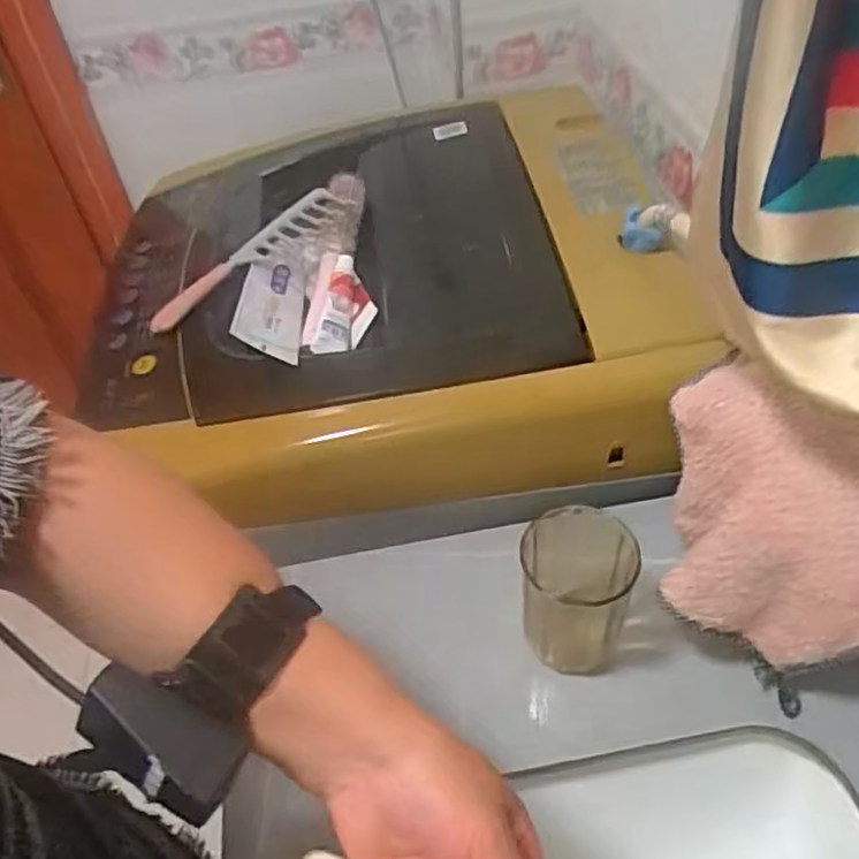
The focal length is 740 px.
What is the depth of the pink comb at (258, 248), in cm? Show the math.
Edges: (154, 333), (337, 196)
True size ≈ 20.9 cm
Size in pixels = √((337 - 154)² + (333 - 196)²) = 229 px
Distance = focal length × true size / size in pixels = 740 × 20.9 / 229 = 67.5 cm
